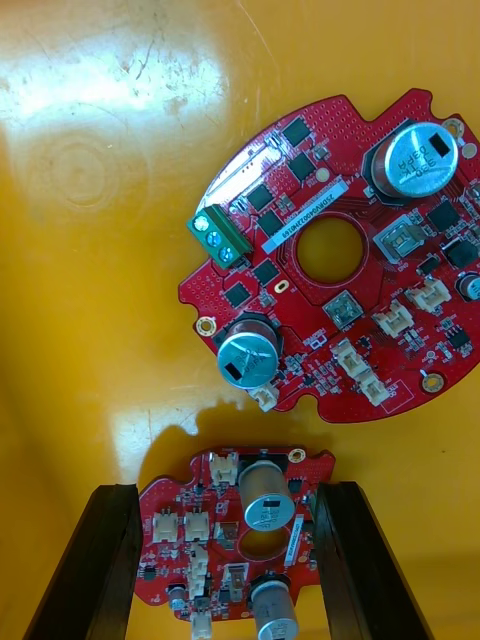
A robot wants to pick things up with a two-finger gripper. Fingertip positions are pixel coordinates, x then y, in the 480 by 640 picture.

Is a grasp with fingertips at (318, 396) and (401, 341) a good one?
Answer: No

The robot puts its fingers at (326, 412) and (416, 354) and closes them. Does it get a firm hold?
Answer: Yes

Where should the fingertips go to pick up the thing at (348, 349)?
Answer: [[311, 295], [400, 438]]

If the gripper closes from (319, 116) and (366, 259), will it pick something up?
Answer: No

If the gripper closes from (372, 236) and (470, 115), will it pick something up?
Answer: Yes

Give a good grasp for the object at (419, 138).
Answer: [[381, 90], [424, 239]]

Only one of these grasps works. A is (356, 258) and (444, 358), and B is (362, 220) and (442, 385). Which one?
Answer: A

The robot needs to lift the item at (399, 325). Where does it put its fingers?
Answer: [[377, 264], [435, 345]]

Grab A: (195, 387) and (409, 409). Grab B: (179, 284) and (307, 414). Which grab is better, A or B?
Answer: B

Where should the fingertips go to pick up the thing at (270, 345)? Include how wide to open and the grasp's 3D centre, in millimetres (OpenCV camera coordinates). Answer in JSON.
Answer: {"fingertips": [[188, 331], [317, 358]], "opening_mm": 38, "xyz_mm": [6, 10, 114]}

